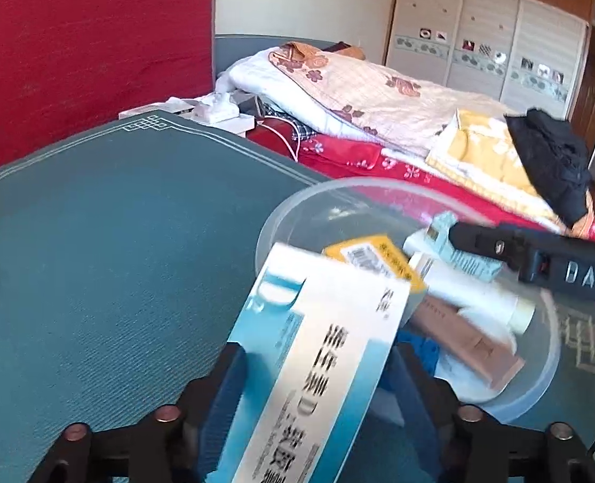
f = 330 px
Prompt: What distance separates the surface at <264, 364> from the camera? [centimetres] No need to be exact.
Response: 11

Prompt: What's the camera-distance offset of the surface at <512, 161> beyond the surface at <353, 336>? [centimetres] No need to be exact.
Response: 96

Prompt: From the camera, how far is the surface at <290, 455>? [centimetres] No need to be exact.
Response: 9

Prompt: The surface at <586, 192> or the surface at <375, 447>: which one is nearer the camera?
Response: surface at <375, 447>

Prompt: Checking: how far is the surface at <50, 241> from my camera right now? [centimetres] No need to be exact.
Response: 23

